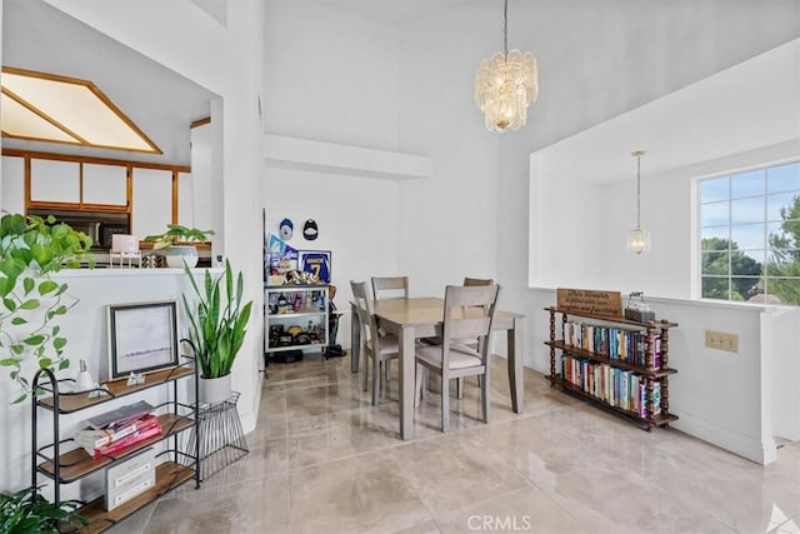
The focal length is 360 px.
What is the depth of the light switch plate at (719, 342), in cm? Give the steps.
Endpoints: (704, 338), (739, 344)
Physical size ≈ 22.7 cm
Apparent size = √((739 - 704)² + (344 - 338)²) = 36 px
Distance from the camera = focal length · physical size / apparent size = 360 · 22.7 / 36 = 227.0 cm
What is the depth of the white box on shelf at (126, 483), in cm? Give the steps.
Endpoints: (153, 448), (105, 509)
Physical size ≈ 35.0 cm
Apparent size = √((153 - 105)² + (509 - 448)²) = 78 px
Distance from the camera = focal length · physical size / apparent size = 360 · 35.0 / 78 = 161.5 cm
